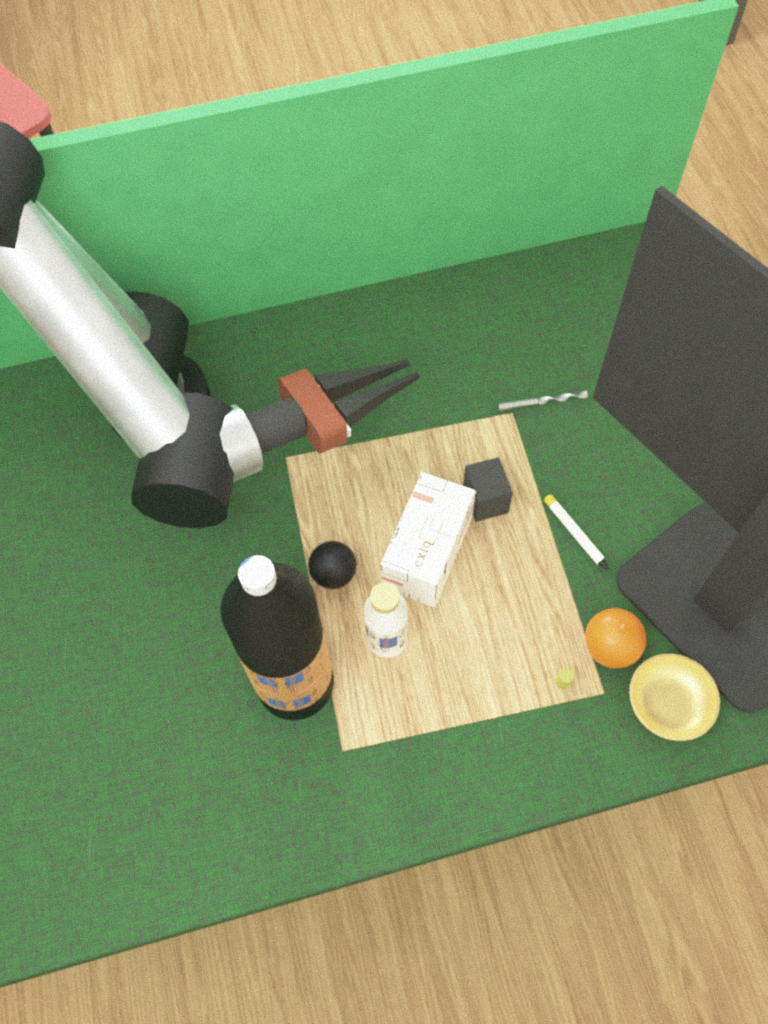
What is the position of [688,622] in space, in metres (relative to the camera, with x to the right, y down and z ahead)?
(0.348, 0.126, 1.097)

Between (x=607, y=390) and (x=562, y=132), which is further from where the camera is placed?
(x=562, y=132)

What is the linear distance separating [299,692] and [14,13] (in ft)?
8.603

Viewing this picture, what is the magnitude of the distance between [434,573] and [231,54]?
215.5 cm

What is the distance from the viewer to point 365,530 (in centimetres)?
117.1

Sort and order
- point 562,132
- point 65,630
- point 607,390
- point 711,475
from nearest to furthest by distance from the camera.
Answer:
point 711,475 → point 607,390 → point 65,630 → point 562,132

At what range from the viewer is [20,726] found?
1.071 m

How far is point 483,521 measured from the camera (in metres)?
1.173

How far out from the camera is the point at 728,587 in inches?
40.54

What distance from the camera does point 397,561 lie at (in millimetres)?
1074

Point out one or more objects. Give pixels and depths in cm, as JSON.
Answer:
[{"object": "box", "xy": [428, 539], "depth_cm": 108.6}]

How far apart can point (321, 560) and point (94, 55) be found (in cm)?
221.0

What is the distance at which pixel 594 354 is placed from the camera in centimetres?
128.2

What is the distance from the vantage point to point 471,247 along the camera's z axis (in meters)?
1.337

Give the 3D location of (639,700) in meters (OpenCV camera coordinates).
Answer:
(0.282, 0.208, 1.059)

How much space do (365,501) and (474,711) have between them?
29.2 cm

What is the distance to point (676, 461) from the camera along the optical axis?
1020 mm

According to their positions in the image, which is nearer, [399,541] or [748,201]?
[399,541]
